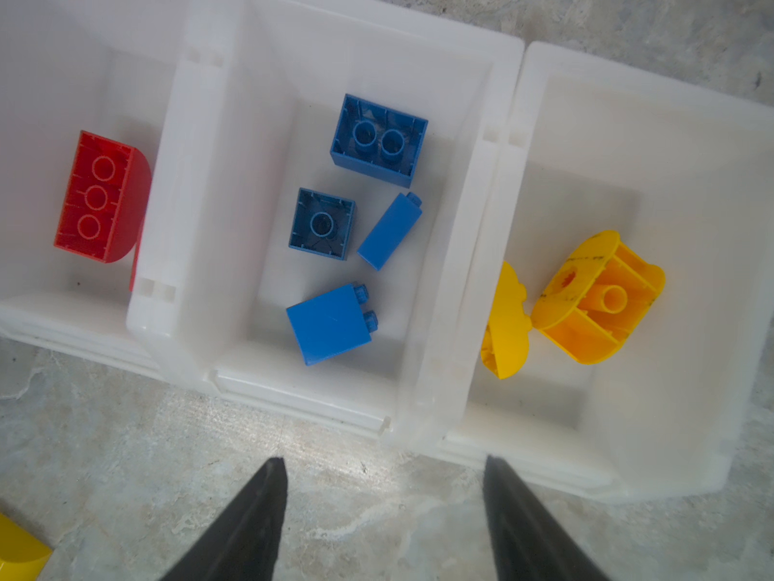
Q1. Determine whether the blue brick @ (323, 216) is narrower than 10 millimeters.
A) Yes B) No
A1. B) No

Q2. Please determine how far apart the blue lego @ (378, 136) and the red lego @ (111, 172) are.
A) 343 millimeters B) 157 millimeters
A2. B) 157 millimeters

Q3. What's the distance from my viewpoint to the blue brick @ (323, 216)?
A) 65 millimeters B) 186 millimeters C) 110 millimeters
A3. B) 186 millimeters

